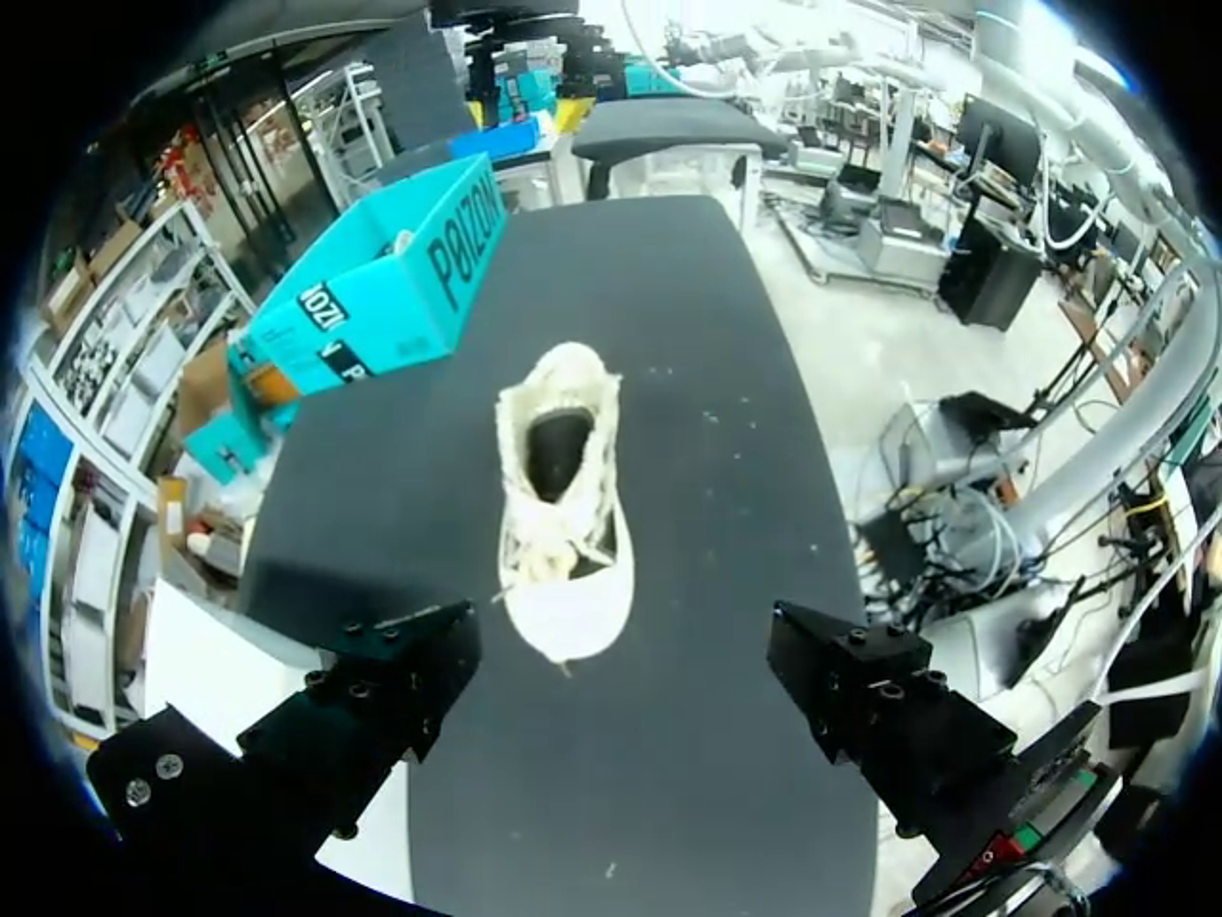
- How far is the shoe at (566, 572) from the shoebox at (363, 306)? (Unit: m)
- 0.38 metres
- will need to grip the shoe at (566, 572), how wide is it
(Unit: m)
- 0.07 metres
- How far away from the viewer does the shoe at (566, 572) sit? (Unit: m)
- 0.24 metres
